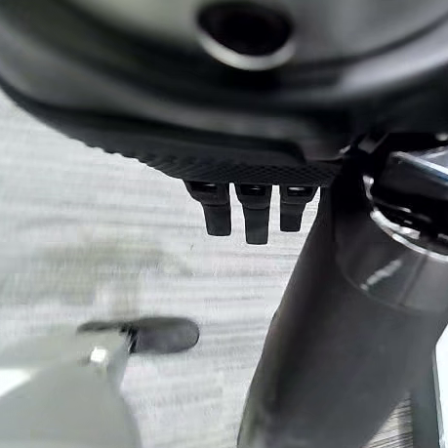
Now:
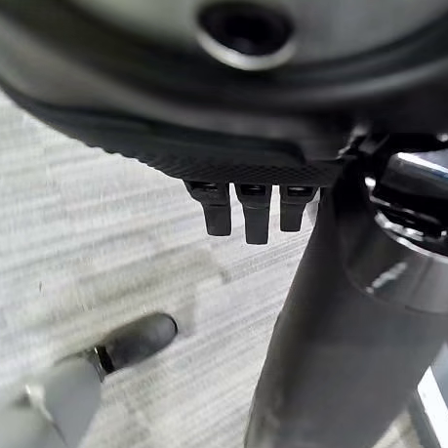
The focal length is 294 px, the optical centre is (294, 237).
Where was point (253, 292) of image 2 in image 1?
hidden
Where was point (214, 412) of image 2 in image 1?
hidden
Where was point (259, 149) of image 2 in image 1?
on the gripper
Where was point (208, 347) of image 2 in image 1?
hidden
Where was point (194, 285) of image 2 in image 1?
hidden
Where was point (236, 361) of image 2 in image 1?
hidden
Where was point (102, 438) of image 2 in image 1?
[195, 380]
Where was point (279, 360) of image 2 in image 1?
on the gripper
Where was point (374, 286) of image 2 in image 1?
on the gripper
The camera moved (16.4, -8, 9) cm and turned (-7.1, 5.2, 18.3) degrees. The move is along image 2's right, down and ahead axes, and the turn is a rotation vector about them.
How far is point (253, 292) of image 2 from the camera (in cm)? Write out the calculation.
Same point in image 1: hidden, so can't triangulate
Depth ≈ 61.8 cm
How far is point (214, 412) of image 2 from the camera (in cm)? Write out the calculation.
Same point in image 1: hidden, so can't triangulate
Depth ≈ 56.1 cm
